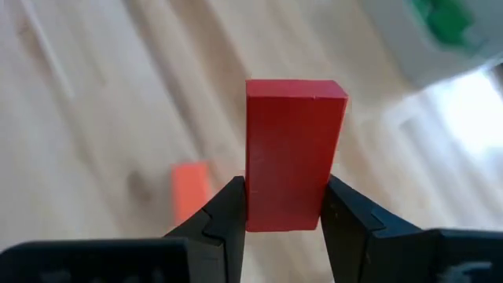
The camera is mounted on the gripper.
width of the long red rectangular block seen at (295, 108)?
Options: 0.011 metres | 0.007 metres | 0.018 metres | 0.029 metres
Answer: 0.029 metres
